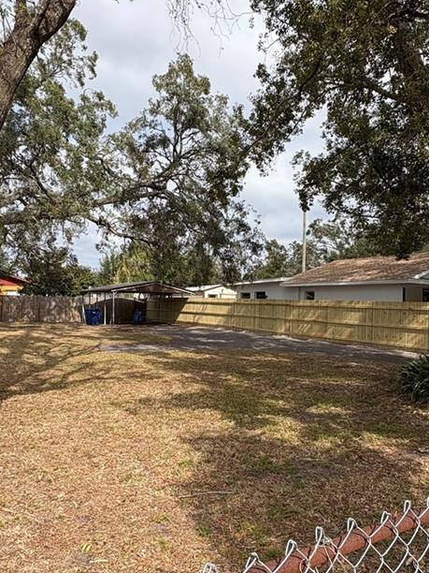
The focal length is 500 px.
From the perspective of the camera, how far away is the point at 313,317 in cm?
1972

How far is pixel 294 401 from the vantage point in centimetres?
745

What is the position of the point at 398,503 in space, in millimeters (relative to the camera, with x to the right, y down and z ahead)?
(1457, 1712, 3800)

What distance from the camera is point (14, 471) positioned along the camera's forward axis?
4.53 m

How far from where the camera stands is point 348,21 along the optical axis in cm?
603

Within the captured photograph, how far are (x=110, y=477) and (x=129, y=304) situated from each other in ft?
81.5

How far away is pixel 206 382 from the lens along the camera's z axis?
897cm

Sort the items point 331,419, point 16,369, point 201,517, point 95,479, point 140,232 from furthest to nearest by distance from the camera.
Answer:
point 140,232
point 16,369
point 331,419
point 95,479
point 201,517

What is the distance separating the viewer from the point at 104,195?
1744 cm

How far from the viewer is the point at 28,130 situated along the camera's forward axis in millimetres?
17807

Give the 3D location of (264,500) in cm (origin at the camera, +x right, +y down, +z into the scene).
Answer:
(41, 171, 390)

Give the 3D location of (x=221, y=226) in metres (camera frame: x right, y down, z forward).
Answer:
(0.30, -1.99, 17.12)

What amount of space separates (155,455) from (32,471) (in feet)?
3.77

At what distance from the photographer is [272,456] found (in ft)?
16.3

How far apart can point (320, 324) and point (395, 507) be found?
15924 millimetres

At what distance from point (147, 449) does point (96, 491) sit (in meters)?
1.11

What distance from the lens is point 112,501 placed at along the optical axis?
3.92m

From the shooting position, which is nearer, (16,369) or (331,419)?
(331,419)

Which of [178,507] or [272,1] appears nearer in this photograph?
[178,507]

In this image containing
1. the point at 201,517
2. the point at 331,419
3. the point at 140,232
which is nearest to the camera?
the point at 201,517

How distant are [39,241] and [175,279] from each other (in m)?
6.32

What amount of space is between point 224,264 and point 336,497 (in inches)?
563

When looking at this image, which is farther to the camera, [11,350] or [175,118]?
[175,118]
